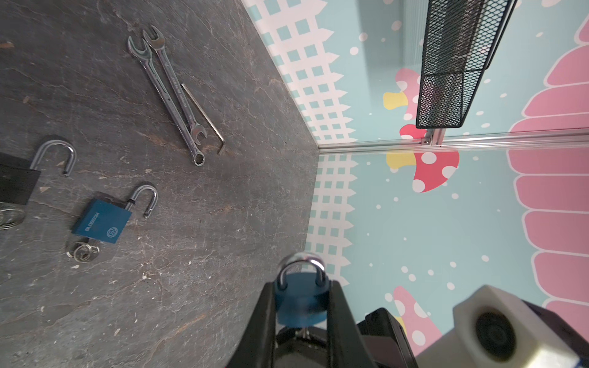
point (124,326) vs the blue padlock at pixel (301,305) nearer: The blue padlock at pixel (301,305).
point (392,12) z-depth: 17 in.
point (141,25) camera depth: 10 in.
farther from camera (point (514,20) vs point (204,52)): Point (514,20).
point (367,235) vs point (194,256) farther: Point (367,235).
